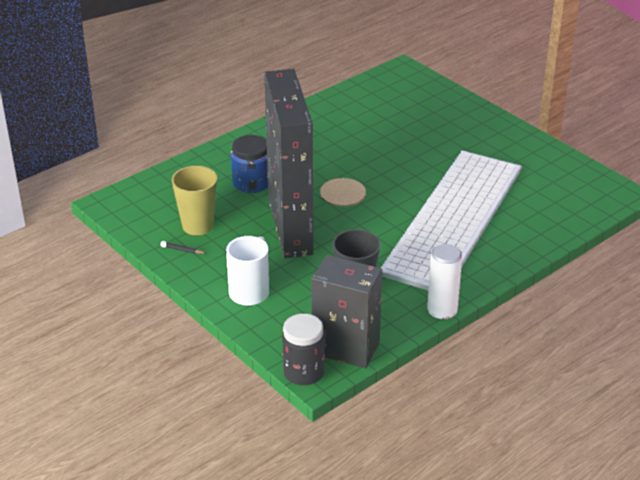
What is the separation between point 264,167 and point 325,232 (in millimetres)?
189

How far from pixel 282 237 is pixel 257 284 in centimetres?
14.4

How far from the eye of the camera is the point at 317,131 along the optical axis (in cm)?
266.1

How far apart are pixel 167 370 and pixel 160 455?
0.296m

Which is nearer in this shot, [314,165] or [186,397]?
[314,165]

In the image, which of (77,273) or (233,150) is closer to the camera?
(233,150)

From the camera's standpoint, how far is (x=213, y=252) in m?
2.337

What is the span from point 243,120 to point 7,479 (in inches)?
65.12

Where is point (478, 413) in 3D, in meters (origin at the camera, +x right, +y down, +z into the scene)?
(0.401, 0.439, 3.140)

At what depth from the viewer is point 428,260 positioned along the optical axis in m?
2.291

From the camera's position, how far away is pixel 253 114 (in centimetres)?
424.1

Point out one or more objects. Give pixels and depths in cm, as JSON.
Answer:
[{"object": "cup", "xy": [195, 198], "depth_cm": 231.1}]

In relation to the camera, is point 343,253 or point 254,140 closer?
point 343,253

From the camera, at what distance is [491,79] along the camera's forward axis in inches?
174.05

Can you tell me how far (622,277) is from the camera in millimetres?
3559

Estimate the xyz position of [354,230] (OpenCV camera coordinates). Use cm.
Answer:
(6.1, -1.7, 220.7)

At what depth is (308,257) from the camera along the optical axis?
2.325 m

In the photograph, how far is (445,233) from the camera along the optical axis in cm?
235.4
